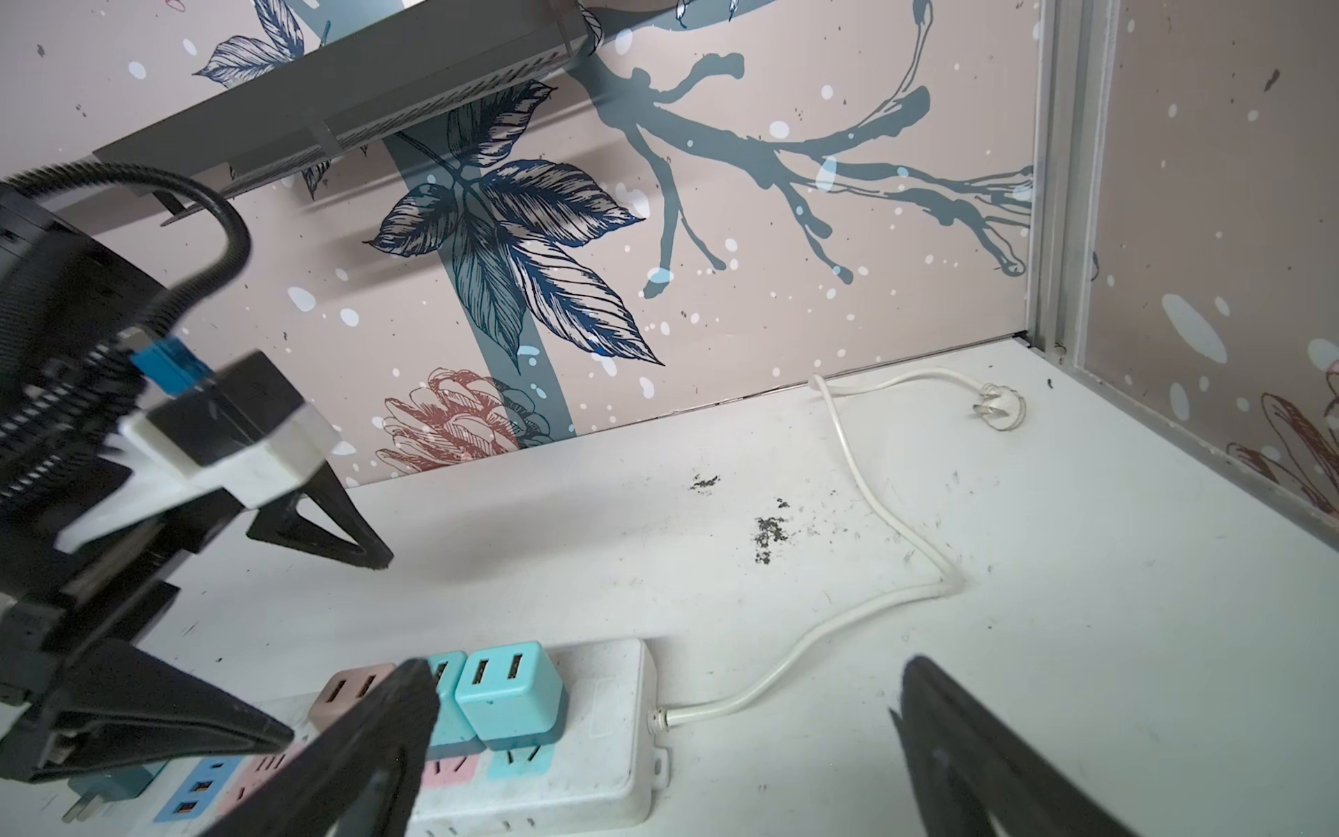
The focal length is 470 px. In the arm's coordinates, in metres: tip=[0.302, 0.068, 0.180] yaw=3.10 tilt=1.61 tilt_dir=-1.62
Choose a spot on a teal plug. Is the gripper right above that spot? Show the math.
Teal plug: at (453, 742)
Going straight down, the gripper lands: below the image
Offset right in the image: about -0.148 m
Offset up in the image: about 0.092 m
Image right, in the arm's axes = (cos(yaw), sin(yaw)) = (cos(3.10), sin(3.10)) = (-0.999, 0.042)
Image up, in the arm's axes = (-sin(yaw), cos(yaw)) = (-0.042, -0.999)
Move = offset right * image right + offset up * image up = -0.148 * (-0.999, 0.042) + 0.092 * (-0.042, -0.999) = (0.144, -0.098) m
New position = tip + move = (0.302, 0.068) + (0.144, -0.098) = (0.446, -0.030) m
Distance to move = sqrt(0.144^2 + (-0.098)^2) = 0.174 m
Lined up (within 0.02 m)? 0.174 >= 0.02, so no
